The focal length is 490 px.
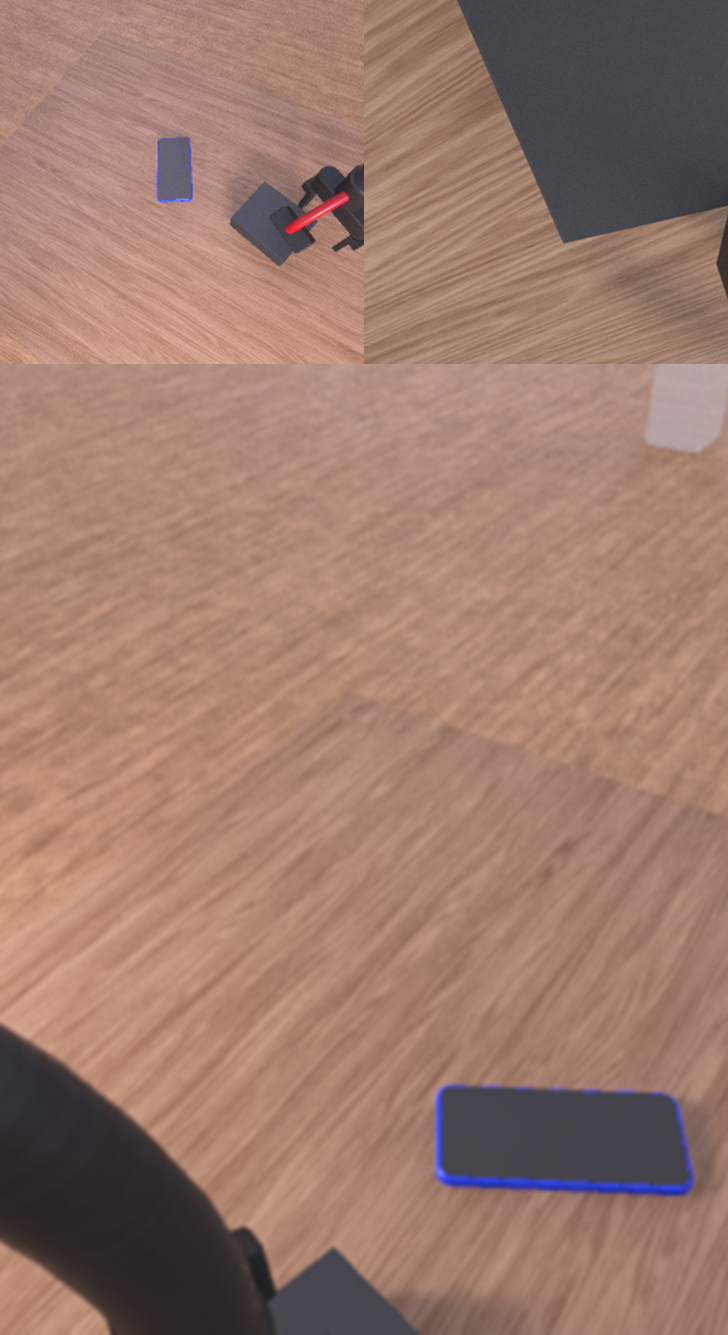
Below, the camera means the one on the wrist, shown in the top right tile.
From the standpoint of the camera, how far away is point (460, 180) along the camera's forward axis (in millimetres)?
152

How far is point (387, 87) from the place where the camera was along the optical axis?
0.441 feet

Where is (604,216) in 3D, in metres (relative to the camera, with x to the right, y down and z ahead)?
(0.012, 0.007, 0.101)

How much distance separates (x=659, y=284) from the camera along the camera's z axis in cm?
17.8

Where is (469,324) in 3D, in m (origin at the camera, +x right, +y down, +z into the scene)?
(-0.030, 0.056, 0.195)

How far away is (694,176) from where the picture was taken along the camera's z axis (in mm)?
94

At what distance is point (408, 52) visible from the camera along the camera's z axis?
128 millimetres

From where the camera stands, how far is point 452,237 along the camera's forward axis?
0.547 feet

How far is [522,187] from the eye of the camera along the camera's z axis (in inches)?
6.02

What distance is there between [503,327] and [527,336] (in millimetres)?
11

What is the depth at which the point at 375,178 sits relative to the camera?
6.01 inches

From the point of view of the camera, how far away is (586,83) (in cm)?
8.3

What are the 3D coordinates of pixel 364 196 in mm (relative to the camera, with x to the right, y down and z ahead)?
(-57, 5, 157)

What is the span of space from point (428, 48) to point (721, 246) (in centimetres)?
8.6
